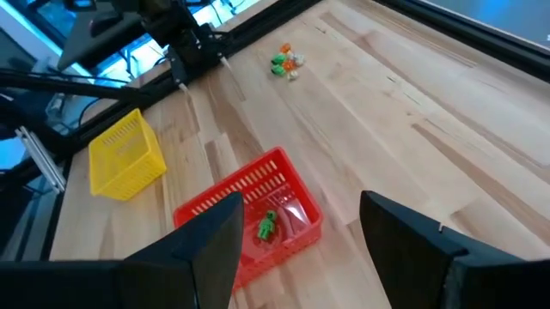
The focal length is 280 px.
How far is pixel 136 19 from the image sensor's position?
86.6cm

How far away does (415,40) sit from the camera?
0.42 metres

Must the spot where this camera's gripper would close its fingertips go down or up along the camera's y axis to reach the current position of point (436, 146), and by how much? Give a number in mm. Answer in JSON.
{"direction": "up", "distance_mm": 27}

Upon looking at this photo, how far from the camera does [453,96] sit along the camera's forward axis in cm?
33.9

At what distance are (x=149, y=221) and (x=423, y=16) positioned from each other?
0.53m

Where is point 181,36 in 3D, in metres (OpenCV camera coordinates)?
(-0.202, -0.241, 0.565)

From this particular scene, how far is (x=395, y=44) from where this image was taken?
1.420 feet

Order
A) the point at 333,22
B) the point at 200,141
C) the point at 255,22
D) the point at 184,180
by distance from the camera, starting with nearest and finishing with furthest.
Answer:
the point at 184,180
the point at 200,141
the point at 333,22
the point at 255,22

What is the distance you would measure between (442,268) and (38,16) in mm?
3972

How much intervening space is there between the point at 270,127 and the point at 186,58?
11.53 inches

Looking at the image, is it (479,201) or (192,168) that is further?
(192,168)

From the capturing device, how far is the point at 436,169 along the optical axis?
0.971 feet

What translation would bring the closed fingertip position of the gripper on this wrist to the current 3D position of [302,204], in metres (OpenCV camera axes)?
(0.015, 0.040, 0.212)

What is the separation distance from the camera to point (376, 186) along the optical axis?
31.0 centimetres

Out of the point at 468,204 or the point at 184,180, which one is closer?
the point at 468,204

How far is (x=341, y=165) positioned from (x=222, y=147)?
20.1cm

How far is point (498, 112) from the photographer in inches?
12.02

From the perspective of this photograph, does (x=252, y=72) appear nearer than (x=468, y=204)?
No

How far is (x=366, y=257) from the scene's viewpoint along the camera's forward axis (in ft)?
0.89

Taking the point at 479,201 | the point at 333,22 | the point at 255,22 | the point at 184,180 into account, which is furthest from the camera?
the point at 255,22

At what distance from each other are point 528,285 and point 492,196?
272 millimetres

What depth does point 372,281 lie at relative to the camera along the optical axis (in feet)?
0.84

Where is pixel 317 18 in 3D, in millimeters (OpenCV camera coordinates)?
(76, -278, 566)

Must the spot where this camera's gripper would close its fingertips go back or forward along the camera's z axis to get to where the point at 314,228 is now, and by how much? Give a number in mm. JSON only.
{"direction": "forward", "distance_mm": 147}

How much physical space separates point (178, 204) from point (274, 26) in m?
0.43

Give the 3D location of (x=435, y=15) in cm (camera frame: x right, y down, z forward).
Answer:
(23.4, -20.9, 41.6)

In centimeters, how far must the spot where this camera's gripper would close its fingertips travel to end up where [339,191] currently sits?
22.4
